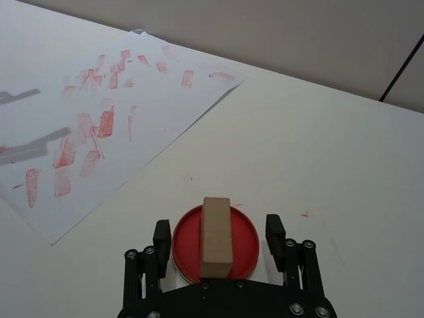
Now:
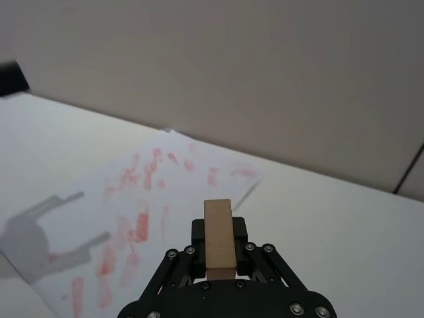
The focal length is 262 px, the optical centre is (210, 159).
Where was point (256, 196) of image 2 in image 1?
[234, 99]
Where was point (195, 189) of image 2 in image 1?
[167, 90]
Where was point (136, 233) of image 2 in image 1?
[100, 129]
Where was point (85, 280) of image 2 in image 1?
[41, 171]
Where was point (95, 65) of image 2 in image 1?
out of view
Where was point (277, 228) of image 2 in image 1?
[255, 130]
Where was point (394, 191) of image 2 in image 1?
[380, 99]
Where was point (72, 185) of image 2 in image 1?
[25, 82]
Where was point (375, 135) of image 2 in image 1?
[369, 29]
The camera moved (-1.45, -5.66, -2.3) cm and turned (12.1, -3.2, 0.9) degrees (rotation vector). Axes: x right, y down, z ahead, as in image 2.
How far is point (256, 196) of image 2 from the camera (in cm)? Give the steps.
Same point in image 1: (234, 99)
Lens distortion: small
Corrected for the turn = (234, 99) rotated by (-12.1, 3.2, -0.9) degrees = (248, 155)
Parallax in y = 155 - 196 = -41 px
Pixels from centre = 155 - 159 = -4 px
Depth = (focal length * move down - pixels from centre * move ahead) / parallax = (262 * (-5.66) - (-4) * (-2.3)) / (-41) = (-1482.92 - 9.2) / (-41) = -1492.12 / (-41) = 36.4 cm
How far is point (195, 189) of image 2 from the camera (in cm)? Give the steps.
Same point in image 1: (167, 90)
Lens distortion: small
Corrected for the turn = (167, 90) rotated by (-12.1, 3.2, -0.9) degrees = (182, 148)
Parallax in y = 148 - 189 = -41 px
Pixels from centre = 148 - 159 = -11 px
Depth = (focal length * move down - pixels from centre * move ahead) / parallax = (262 * (-5.66) - (-11) * (-2.3)) / (-41) = (-1482.92 - 25.3) / (-41) = -1508.22 / (-41) = 36.8 cm
